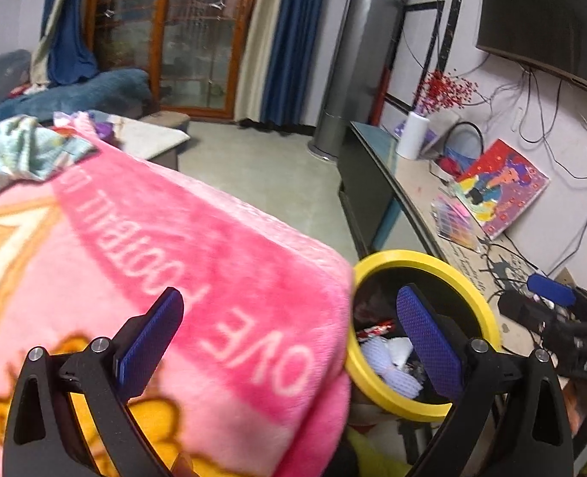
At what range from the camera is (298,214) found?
1.296m

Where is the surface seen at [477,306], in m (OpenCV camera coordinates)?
(0.296, 0.115, 0.339)

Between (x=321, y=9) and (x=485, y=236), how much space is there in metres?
1.850

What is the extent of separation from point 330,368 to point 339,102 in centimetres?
174.0

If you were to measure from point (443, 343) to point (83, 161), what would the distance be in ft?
1.706

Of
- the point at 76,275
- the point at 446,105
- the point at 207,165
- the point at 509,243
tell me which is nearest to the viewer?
the point at 76,275

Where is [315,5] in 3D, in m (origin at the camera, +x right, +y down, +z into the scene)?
(0.173, -1.647, 1.325)

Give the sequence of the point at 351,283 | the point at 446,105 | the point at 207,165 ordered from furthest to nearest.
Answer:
the point at 207,165, the point at 446,105, the point at 351,283

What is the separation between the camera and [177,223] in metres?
0.283

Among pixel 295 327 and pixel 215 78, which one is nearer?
pixel 295 327

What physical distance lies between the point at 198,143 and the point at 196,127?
352 mm

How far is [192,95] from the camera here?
2030mm

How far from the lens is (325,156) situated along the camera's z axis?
6.025 feet

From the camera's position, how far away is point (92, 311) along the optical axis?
0.575ft

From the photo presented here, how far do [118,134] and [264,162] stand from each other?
3.343ft

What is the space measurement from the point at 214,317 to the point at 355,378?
0.161 meters

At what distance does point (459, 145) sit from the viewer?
921mm

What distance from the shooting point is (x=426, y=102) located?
892 mm

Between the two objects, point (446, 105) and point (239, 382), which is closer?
point (239, 382)

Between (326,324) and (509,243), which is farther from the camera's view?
(509,243)

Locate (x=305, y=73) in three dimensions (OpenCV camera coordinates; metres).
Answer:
(0.100, -1.239, 1.710)

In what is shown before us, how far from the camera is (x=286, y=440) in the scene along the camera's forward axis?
0.489ft

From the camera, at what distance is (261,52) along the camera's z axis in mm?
1549
